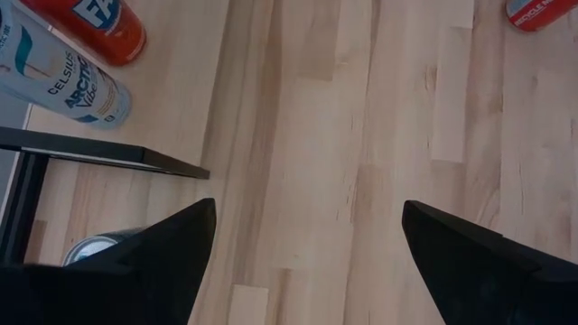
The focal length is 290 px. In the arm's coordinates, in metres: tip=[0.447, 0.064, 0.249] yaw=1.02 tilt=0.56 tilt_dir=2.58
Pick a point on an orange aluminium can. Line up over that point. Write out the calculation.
Orange aluminium can: at (99, 23)
Where the gripper would land: (299, 225)
Error right in the image ≈ -0.183 m
Error up in the image ≈ 0.179 m
Image right, in the arm's axes = (cos(yaw), sin(yaw)) = (cos(1.02), sin(1.02)) = (0.523, 0.852)
Image up, in the arm's axes = (-sin(yaw), cos(yaw)) = (-0.852, 0.523)
Move = error right * image right + error up * image up = -0.183 * (0.523, 0.852) + 0.179 * (-0.852, 0.523) = (-0.248, -0.062) m
New position = tip + move = (0.447, 0.064) + (-0.248, -0.062) = (0.199, 0.002) m
Distance to move = sqrt((-0.248)^2 + (-0.062)^2) = 0.256 m
Lined up already (within 0.02 m)? 0.256 >= 0.02, so no
